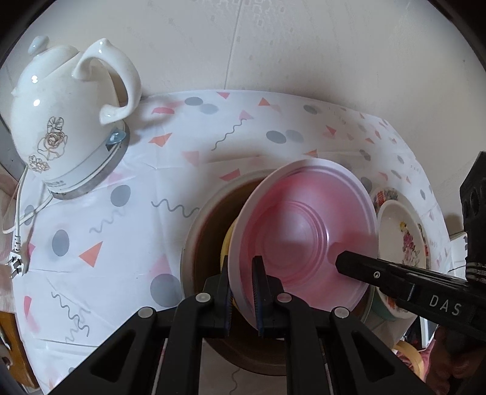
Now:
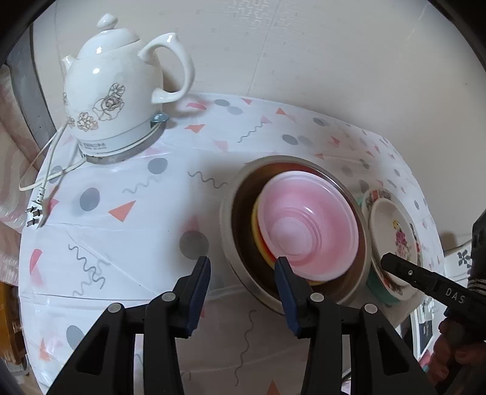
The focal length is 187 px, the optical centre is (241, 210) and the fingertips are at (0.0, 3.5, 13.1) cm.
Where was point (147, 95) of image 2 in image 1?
[95, 116]
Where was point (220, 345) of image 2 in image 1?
[207, 386]
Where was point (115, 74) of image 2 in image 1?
[49, 107]
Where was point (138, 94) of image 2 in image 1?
[80, 120]
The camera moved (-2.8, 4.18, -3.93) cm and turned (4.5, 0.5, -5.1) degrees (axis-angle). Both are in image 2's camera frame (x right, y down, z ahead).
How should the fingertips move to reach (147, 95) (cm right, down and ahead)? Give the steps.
In image 1: (95, 116)
Lens distortion: too large to triangulate
Estimated depth ≈ 16.9 cm
Right of the camera ≈ -11.1 cm
Down from the camera ≈ -13.6 cm
Offset = (right, down, depth) - fingertips = (-11.1, -13.6, 16.9) - (0.0, 3.5, 13.1) = (-11.1, -17.1, 3.8) cm
Between the fingers? no
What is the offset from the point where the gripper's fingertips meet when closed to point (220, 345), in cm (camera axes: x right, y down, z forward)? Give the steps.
In image 1: (207, 386)
Lens distortion: too large to triangulate
Estimated depth ≈ 13.9 cm
Right of the camera ≈ -2.0 cm
Down from the camera ≈ 12.6 cm
Offset = (right, down, depth) - fingertips = (-2.0, 12.6, 13.9) - (0.0, 3.5, 13.1) = (-2.0, 9.1, 0.8) cm
Between the fingers? no
